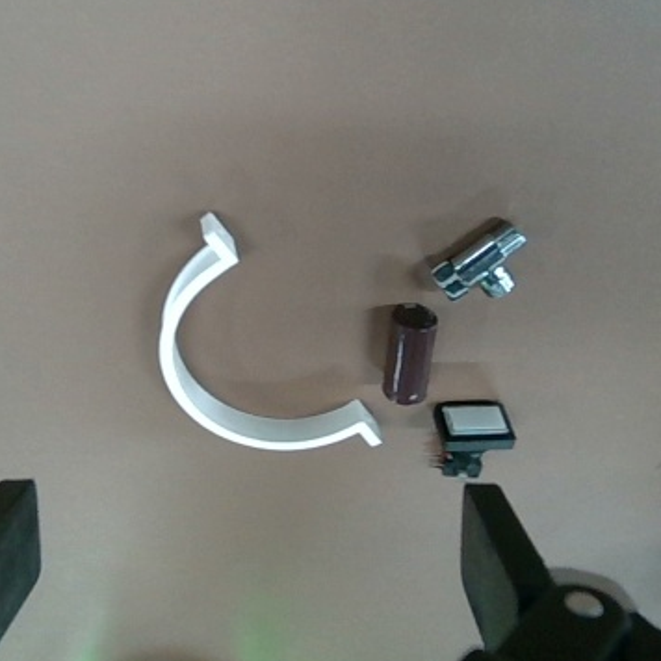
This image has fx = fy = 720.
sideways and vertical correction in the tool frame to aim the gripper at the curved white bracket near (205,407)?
The alignment correction needed for the curved white bracket near (205,407) in the gripper's own frame is 4.9 centimeters to the left and 6.7 centimeters down.
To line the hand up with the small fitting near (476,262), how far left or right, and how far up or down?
Move the gripper 11.9 centimeters to the right and 3.1 centimeters up.
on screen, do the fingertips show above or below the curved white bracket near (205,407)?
In the photo, the fingertips are below the curved white bracket near (205,407).
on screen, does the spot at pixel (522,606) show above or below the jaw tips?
The spot at pixel (522,606) appears below the jaw tips in the picture.
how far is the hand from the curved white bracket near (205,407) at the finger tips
Estimated at 31.4 centimeters.
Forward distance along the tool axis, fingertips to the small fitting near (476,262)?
Something like 27.6 centimeters.
